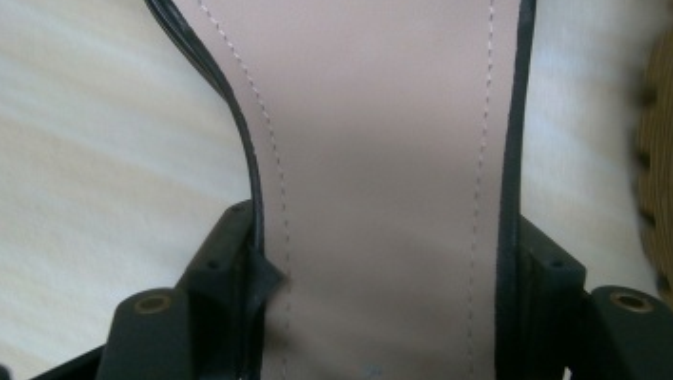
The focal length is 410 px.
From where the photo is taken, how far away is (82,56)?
0.136m

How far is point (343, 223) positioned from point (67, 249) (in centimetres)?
12.2

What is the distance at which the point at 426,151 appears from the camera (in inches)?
2.93

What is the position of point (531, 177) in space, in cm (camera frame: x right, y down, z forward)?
(5.7, -0.4, 12.2)

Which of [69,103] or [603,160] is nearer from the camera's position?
[603,160]

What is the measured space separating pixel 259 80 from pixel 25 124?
11.6 centimetres

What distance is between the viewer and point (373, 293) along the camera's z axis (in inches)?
2.96

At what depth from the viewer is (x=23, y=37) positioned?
0.139m

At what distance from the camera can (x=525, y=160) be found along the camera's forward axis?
12.1 cm

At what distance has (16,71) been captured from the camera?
0.140 meters

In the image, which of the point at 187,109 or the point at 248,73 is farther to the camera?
the point at 187,109

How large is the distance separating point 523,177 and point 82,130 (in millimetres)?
144

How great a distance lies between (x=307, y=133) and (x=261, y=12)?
23mm

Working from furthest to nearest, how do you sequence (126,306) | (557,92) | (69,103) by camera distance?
(69,103)
(557,92)
(126,306)

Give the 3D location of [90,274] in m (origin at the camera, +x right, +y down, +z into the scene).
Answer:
(-0.089, 0.031, 0.146)

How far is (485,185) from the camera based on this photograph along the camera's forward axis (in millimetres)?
74

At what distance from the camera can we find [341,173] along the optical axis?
7.6 centimetres
